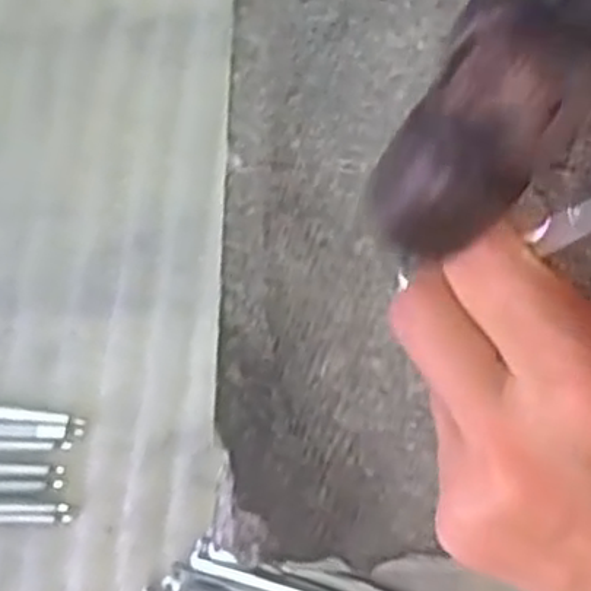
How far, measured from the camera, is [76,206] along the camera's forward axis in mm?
357

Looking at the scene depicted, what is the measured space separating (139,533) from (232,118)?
15.1 cm

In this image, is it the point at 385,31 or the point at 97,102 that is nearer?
the point at 385,31

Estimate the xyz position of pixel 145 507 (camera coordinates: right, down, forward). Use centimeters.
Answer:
(-5.4, 7.5, 34.2)

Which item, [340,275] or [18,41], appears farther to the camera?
[18,41]

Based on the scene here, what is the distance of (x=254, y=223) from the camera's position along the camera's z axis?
29.8cm

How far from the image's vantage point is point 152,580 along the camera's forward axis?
337mm

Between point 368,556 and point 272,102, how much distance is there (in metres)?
0.15

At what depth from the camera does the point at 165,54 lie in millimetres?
367

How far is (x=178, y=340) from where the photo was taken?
1.154ft

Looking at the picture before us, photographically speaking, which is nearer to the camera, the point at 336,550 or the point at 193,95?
the point at 336,550

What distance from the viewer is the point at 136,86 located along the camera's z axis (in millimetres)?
365

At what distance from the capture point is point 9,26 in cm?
36.8

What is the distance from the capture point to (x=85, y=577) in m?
0.34

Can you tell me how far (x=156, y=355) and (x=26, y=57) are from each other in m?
0.13

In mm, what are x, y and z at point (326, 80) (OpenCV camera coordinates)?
(10, -73, 306)

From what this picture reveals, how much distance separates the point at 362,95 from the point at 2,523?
0.20 metres

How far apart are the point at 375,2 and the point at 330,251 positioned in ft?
0.29

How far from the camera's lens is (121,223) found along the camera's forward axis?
1.164 feet

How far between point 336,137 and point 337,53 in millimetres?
31

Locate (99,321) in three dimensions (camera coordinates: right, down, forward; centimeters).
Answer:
(-7.4, 0.9, 35.2)
